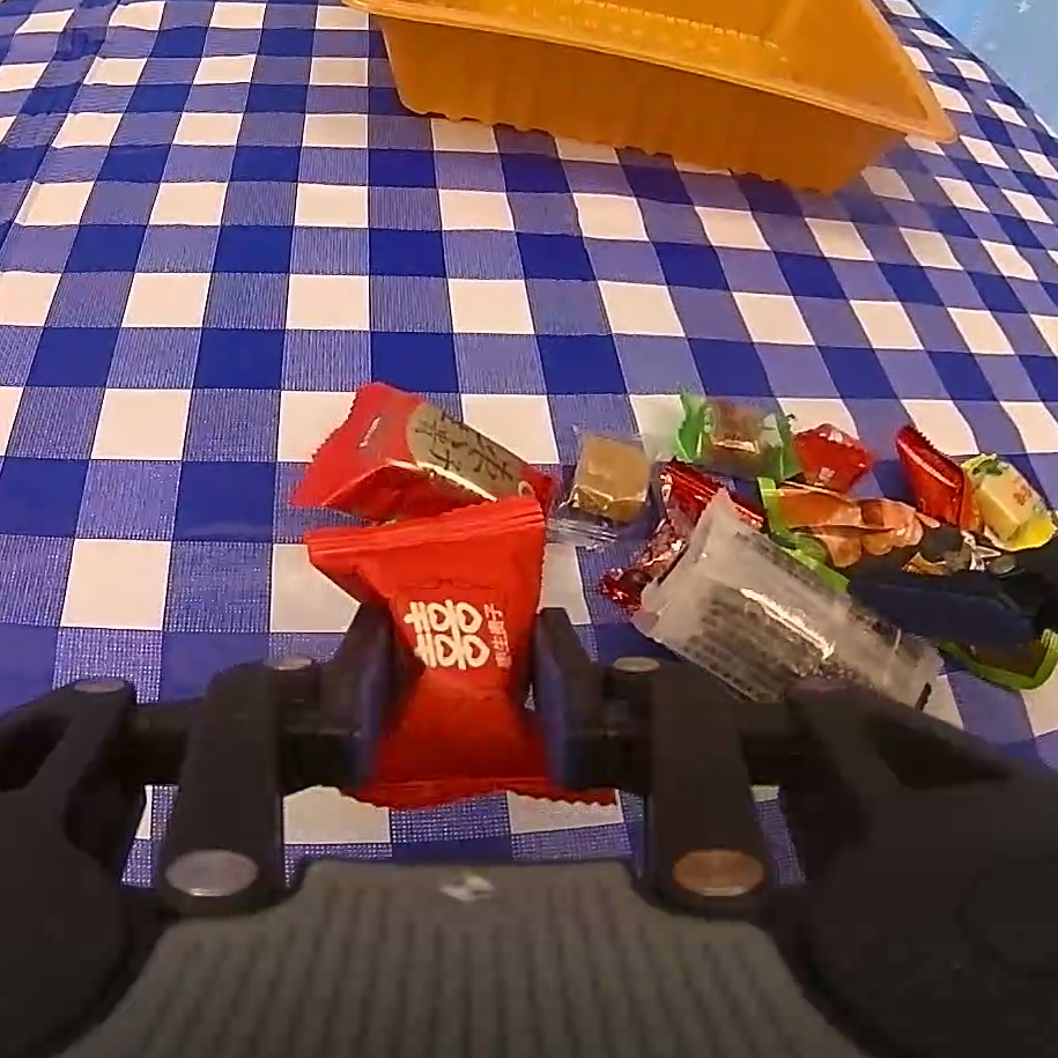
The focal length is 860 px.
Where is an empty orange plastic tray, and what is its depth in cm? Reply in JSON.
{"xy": [641, 83], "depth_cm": 33.2}
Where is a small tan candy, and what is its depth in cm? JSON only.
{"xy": [611, 476], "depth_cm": 24.4}
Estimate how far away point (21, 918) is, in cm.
4.9
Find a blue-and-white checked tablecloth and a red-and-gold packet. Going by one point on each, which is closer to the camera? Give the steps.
Blue-and-white checked tablecloth: at (49, 169), depth ≈ 32.0 cm
Red-and-gold packet: at (427, 465), depth ≈ 20.9 cm
Depths: 20.9 < 32.0
Answer: red-and-gold packet
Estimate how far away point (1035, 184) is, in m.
0.440
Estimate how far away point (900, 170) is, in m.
0.412
